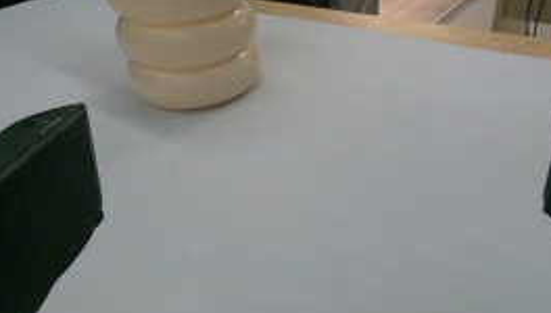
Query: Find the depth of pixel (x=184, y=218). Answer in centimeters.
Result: 23.9 centimeters
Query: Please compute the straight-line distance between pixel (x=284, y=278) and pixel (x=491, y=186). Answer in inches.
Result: 4.8 inches
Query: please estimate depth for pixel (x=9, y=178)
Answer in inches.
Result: 2.6 inches
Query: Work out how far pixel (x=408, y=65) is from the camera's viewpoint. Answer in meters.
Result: 0.367 meters
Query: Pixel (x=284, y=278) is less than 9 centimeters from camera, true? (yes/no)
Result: no
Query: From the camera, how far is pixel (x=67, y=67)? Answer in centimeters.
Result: 41.7 centimeters
